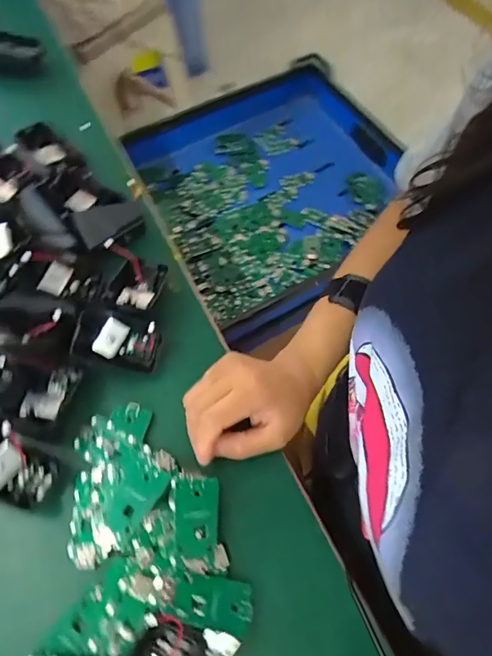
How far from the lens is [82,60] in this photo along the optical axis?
1.036 metres

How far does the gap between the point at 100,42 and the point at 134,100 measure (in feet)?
1.943

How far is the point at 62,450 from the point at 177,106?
65.83 inches

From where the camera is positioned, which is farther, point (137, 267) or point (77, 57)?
point (77, 57)

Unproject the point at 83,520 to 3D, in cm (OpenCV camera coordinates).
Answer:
(-11.8, 13.9, 34.0)

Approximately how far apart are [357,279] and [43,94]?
453mm

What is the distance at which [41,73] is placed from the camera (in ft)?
1.927

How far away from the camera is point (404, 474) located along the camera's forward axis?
0.244 meters

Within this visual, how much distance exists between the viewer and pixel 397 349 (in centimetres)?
26.4

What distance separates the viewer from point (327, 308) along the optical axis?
42.7cm

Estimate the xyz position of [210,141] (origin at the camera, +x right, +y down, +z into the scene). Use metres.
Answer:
(-0.074, -0.386, 0.972)

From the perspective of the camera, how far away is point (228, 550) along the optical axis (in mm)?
337

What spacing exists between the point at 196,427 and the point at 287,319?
1.592 ft

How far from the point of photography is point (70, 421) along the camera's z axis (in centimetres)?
36.8

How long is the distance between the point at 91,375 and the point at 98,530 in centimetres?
11.7

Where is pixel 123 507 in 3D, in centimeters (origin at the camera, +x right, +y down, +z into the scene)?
(-8.8, 12.9, 33.8)

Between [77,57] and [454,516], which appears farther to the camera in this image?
[77,57]

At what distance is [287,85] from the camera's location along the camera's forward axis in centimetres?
98.4

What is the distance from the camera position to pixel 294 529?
0.350m

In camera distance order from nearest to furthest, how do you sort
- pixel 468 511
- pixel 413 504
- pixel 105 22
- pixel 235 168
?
pixel 468 511 < pixel 413 504 < pixel 235 168 < pixel 105 22

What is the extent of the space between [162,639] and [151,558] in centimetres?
5.0

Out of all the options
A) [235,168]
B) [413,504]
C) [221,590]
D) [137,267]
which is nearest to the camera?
[413,504]

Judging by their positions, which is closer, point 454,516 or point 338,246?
point 454,516
